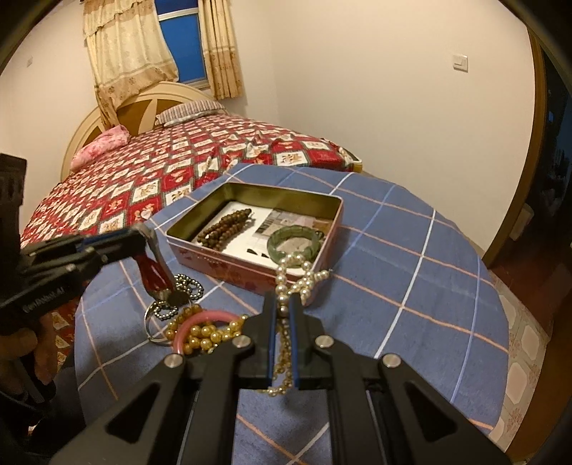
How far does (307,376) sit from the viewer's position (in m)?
0.07

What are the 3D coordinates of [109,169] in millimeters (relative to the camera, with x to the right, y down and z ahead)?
(-881, -389, 837)

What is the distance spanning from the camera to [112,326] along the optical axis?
0.19 metres

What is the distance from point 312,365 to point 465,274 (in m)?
0.26

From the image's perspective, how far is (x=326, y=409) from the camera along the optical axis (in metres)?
0.14

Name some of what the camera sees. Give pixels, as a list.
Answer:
- pink bangle (200, 318)
- pearl strand (297, 275)

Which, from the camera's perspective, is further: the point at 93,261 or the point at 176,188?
the point at 176,188

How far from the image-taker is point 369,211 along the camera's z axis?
32.6cm

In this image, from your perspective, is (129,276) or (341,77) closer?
(129,276)

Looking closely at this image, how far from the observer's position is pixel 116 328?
193mm

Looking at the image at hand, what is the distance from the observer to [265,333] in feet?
0.28

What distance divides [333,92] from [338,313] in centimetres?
174.7

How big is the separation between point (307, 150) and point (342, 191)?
258mm

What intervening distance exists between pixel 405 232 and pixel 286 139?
1.675 ft

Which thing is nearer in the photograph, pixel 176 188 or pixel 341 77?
pixel 176 188

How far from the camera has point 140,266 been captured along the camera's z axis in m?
0.15

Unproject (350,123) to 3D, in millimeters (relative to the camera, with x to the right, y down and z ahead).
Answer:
(533, -901, 1403)

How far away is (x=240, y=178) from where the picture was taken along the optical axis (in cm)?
41.3
